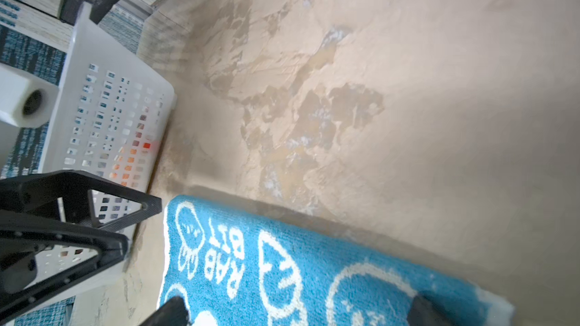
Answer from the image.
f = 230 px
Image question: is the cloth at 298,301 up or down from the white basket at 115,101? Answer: down
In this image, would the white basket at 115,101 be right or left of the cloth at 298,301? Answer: left
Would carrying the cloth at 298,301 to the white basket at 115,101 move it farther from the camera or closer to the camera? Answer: farther
